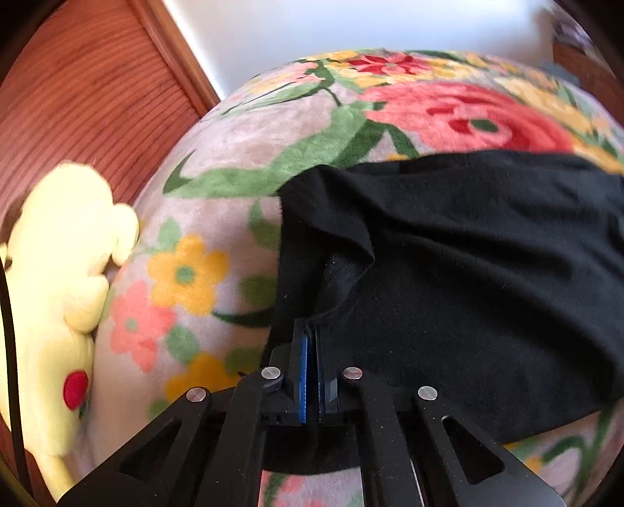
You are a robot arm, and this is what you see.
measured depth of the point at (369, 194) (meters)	0.14
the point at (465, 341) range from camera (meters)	0.10
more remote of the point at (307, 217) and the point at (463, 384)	point at (307, 217)
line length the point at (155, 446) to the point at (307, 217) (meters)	0.14
